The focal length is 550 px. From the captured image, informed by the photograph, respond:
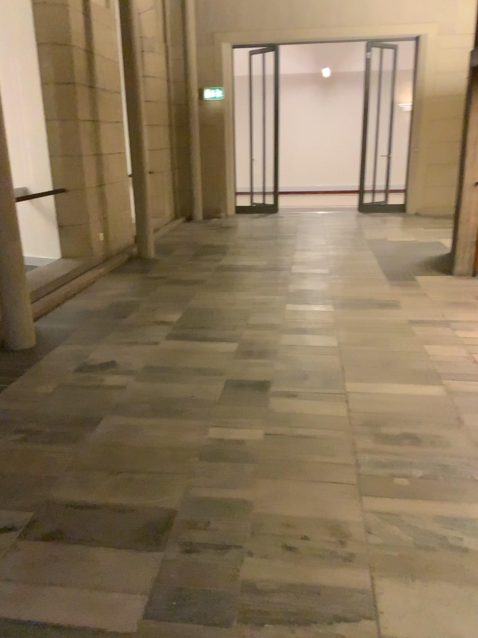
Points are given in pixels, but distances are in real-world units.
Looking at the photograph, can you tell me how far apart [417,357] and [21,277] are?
2.96m

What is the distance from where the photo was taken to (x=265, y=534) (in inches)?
84.6

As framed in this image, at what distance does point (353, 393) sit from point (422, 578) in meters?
1.47

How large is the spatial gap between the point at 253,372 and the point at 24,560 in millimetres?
1910

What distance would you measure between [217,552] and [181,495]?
389 millimetres

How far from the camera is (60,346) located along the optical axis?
4.09 m

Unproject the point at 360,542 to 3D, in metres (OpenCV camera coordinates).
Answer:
(0.47, 0.85, 2.10)

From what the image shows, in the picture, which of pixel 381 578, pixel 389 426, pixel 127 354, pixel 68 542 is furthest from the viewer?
pixel 127 354

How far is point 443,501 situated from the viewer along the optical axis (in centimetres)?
234

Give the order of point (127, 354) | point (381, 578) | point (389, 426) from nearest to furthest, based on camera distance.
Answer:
point (381, 578), point (389, 426), point (127, 354)

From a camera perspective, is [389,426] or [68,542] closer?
[68,542]

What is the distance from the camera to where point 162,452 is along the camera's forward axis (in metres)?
2.72

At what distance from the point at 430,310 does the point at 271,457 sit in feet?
9.07

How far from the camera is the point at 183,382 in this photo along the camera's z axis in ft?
11.4

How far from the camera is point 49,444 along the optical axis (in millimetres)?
2778

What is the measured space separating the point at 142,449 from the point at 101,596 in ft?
3.03

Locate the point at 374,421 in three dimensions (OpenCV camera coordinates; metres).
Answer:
(0.74, 0.56, 3.00)

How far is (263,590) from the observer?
1.87 m

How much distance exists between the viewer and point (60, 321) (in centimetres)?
466

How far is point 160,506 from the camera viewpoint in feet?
7.61

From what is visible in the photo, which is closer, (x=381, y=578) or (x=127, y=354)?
(x=381, y=578)

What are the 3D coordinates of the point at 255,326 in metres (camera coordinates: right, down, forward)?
(0.14, 0.06, 4.49)
